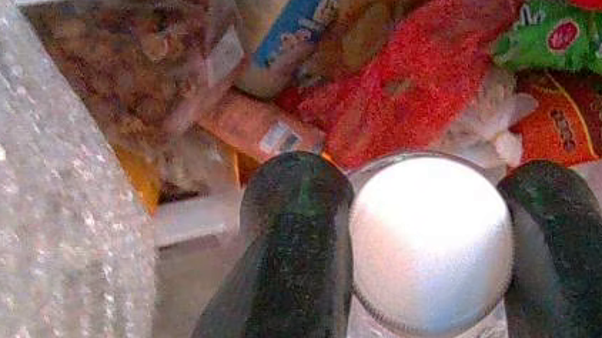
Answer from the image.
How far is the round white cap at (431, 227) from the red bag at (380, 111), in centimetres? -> 29.6
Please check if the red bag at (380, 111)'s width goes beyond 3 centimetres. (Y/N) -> Y
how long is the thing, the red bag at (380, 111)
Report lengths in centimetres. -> 15.6
